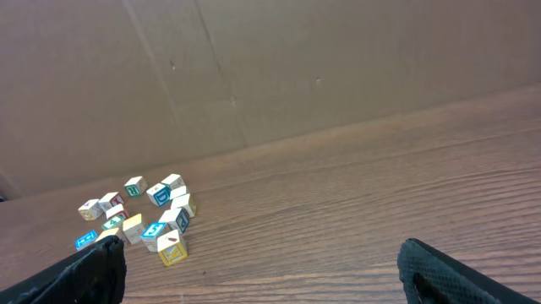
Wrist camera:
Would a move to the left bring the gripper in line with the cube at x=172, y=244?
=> yes
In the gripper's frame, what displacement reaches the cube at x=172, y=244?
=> left: 12.9 cm, then down: 19.4 cm, then forward: 20.7 cm
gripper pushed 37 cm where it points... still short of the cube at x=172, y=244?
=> no
